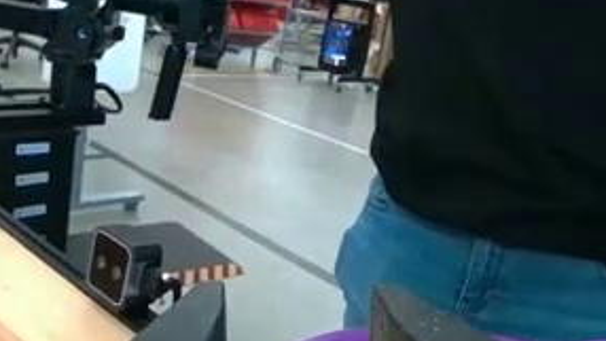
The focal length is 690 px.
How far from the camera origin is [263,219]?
3461 mm

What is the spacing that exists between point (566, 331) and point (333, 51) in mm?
5213

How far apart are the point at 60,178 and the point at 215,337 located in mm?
891

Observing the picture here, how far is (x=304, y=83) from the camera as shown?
586.5 centimetres

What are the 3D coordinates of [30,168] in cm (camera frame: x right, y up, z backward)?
(-36.2, 0.3, -88.1)

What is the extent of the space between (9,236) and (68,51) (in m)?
0.383

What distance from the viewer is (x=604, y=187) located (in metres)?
0.533

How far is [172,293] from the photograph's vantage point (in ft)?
1.561

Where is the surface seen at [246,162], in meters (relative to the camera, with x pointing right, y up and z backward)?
(-0.361, 0.050, -4.296)

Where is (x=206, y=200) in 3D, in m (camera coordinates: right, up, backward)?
(-0.510, -0.157, -3.558)

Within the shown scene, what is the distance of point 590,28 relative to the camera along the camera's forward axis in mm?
511

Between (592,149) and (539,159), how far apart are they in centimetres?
3.7

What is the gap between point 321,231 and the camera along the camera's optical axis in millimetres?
3461

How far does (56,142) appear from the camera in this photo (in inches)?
35.35

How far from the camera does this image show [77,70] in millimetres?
908

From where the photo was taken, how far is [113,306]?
46.2 centimetres
